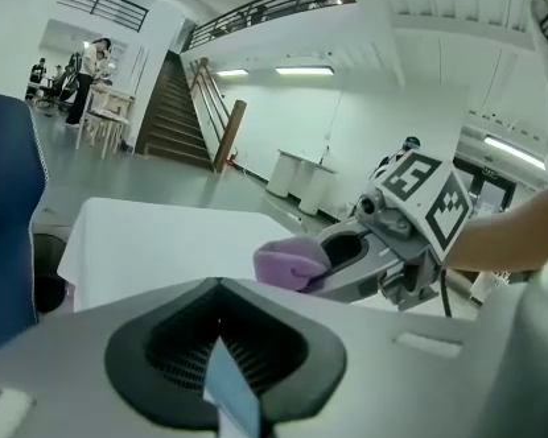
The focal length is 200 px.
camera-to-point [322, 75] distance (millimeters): 3111
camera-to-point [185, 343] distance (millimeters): 75
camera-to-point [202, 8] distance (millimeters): 3552
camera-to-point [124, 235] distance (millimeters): 286
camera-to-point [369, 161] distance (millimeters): 2911
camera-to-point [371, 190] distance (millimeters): 218
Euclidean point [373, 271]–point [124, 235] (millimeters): 357
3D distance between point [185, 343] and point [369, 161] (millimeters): 3310
